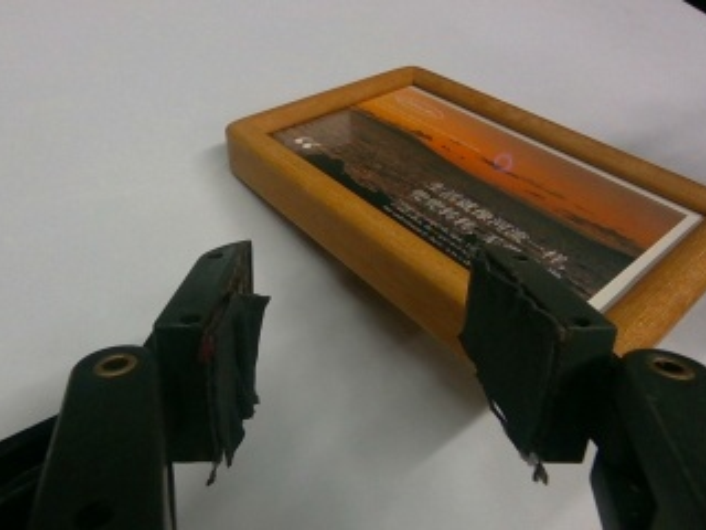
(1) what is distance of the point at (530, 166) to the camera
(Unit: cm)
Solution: approx. 19.8 centimetres
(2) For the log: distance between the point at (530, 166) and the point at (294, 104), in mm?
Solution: approx. 105 millimetres
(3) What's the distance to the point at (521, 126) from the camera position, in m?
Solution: approx. 0.218 metres
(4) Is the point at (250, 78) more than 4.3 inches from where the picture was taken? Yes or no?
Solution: yes
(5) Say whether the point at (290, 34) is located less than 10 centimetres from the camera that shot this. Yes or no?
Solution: no
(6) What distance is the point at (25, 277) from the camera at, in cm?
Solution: approx. 16.3 centimetres
